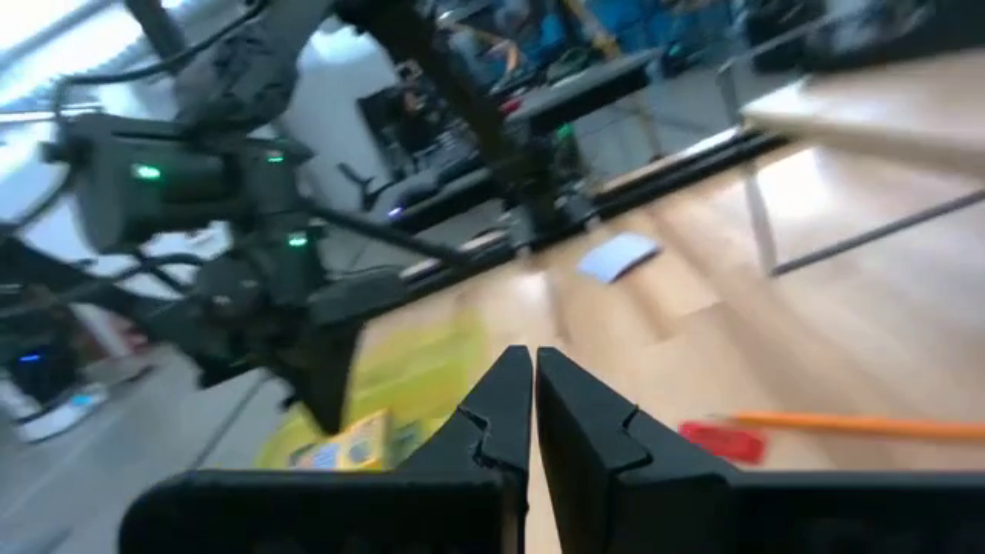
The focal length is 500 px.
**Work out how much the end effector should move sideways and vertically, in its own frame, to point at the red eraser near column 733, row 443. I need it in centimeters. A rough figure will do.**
Right 13 cm, then down 13 cm

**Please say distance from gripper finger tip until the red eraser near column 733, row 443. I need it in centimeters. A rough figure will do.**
About 24 cm

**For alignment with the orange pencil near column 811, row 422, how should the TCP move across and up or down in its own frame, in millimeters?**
Right 169 mm, then down 115 mm

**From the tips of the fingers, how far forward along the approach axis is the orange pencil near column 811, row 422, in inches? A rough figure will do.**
About 5 in

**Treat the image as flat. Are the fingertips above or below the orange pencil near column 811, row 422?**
Above

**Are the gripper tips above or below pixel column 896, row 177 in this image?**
Below

